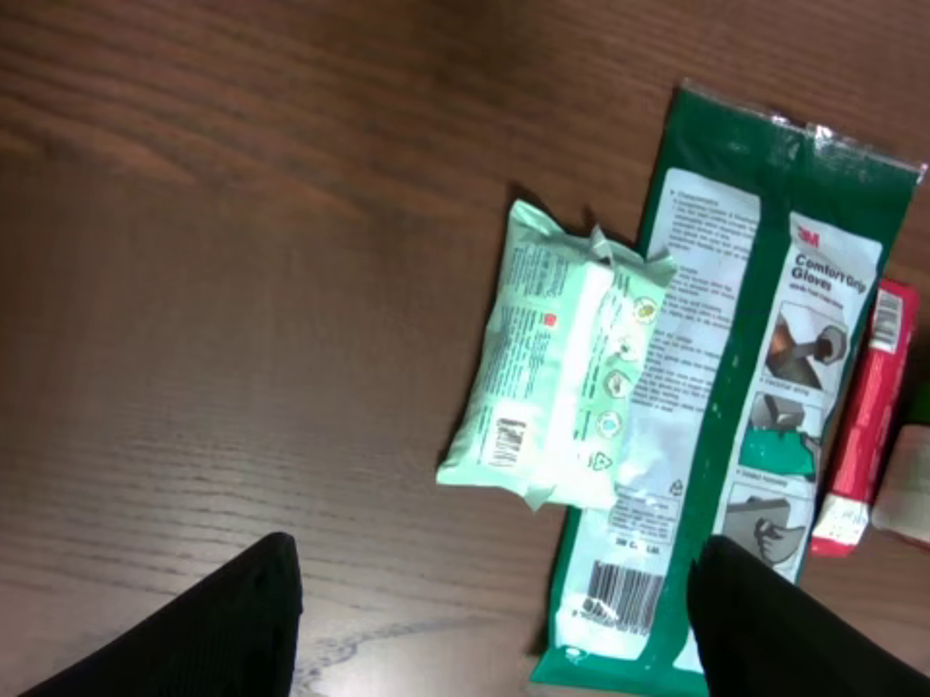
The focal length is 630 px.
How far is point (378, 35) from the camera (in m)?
0.282
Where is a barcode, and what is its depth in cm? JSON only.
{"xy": [622, 599], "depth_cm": 30.6}
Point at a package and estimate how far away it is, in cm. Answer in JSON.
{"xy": [578, 301], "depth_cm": 27.6}
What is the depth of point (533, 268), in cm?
27.7
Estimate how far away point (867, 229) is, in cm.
33.2
